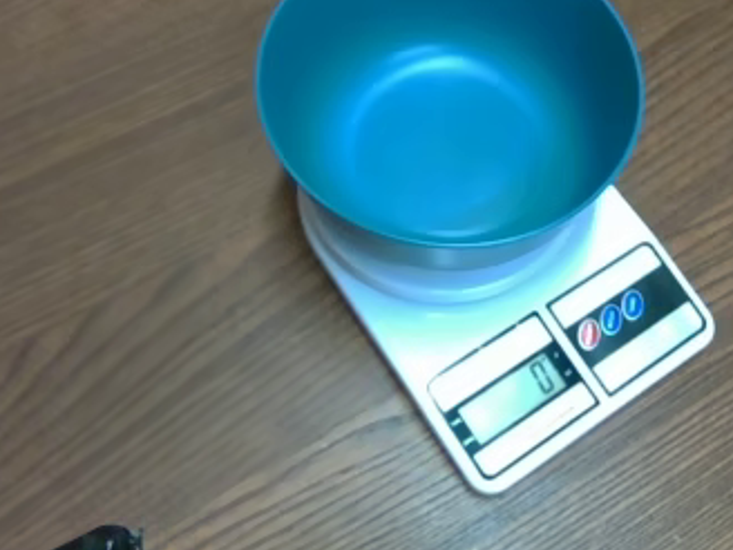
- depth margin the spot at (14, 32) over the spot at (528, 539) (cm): 14.2
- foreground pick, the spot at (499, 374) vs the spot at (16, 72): spot at (499, 374)
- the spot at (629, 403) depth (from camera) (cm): 35.1
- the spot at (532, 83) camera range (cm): 37.5
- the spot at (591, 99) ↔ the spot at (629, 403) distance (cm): 15.3
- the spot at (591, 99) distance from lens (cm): 34.4
